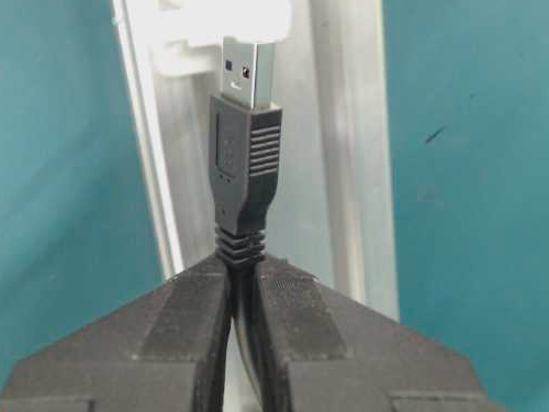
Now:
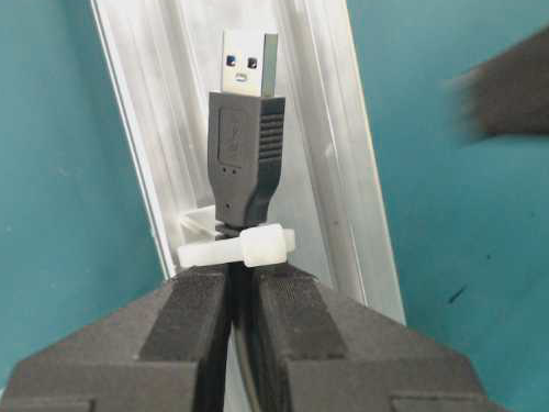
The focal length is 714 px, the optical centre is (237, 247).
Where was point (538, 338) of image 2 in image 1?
[509, 191]
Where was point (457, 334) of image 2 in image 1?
[430, 178]
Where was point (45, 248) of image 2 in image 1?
out of view
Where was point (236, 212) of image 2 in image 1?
moved
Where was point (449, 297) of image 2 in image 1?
[427, 137]
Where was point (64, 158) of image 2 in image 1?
out of view
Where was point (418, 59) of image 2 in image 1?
out of view
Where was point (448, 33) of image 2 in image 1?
out of view
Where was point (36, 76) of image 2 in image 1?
out of view
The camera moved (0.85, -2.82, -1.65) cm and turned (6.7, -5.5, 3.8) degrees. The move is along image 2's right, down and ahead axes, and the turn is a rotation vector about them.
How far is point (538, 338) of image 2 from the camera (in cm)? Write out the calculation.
Match in image 1: (509, 191)
Lens distortion: small
With the camera's turn undone = (509, 191) rotated by (-6.7, 5.5, -3.8) degrees = (588, 253)
Parallax in y = 253 - 338 = -85 px
Pixels from centre = 253 - 247 = 6 px
Depth = (focal length * move down - pixels from centre * move ahead) / parallax = (714 * (-2.82) - 6 * (-1.65)) / (-85) = (-2013.48 - (-9.9)) / (-85) = -2003.58 / (-85) = 23.6 cm
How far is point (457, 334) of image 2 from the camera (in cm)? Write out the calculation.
Match in image 1: (430, 178)
Lens distortion: small
With the camera's turn undone = (430, 178) rotated by (-6.7, 5.5, -3.8) degrees = (502, 246)
Parallax in y = 246 - 334 = -88 px
Pixels from centre = 246 - 247 = -1 px
Depth = (focal length * move down - pixels from centre * move ahead) / parallax = (714 * (-2.82) - (-1) * (-1.65)) / (-88) = (-2013.48 - 1.65) / (-88) = -2015.13 / (-88) = 22.9 cm
